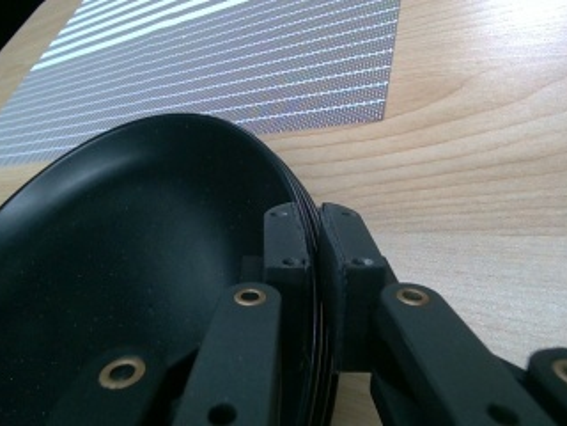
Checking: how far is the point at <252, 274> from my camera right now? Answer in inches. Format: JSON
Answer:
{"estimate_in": 3.5}
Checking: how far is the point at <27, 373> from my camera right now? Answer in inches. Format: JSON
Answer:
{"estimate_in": 6.5}
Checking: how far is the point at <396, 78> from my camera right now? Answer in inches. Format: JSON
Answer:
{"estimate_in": 7.9}
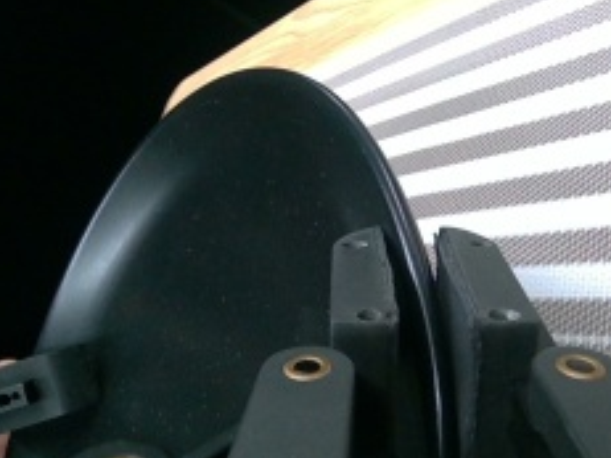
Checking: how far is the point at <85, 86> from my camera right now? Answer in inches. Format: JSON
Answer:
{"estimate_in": 47.9}
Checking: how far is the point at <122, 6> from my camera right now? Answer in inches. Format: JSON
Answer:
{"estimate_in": 47.8}
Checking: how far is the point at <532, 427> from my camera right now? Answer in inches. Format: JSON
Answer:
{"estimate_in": 2.6}
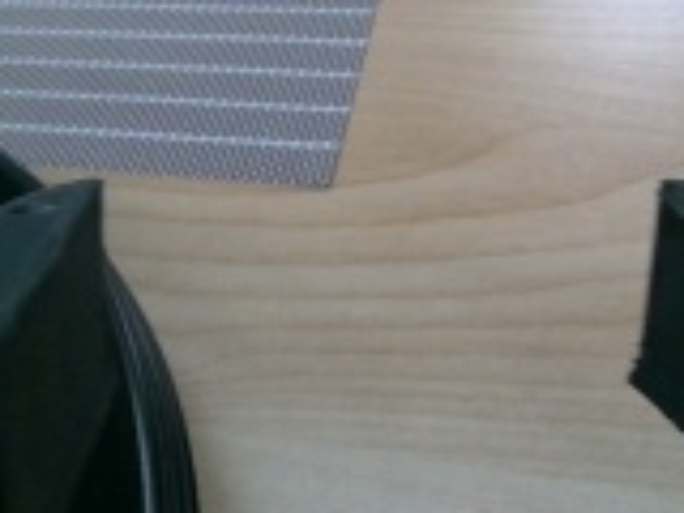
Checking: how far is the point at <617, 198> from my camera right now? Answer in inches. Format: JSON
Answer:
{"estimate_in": 8.1}
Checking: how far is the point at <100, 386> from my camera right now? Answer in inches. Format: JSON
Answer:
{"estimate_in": 3.8}
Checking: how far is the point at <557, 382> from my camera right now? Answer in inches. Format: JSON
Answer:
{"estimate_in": 7.1}
